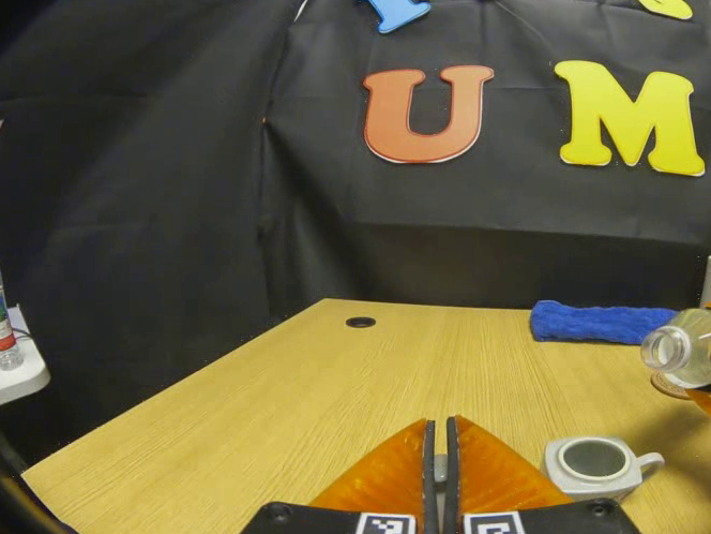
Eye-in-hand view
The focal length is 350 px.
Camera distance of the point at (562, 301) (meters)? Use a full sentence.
The distance between the lens and the point at (562, 301) is 0.591 m.

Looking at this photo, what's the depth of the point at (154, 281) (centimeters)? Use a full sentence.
From the viewpoint of this photo, the point at (154, 281) is 65.6 cm away.

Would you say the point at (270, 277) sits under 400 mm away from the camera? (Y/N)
N.

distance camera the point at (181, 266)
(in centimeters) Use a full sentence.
The camera is separated from the point at (181, 266) by 70.3 cm.

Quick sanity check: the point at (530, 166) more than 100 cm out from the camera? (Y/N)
N.

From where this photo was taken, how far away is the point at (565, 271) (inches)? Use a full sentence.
The range from the camera to the point at (565, 271) is 22.8 in.

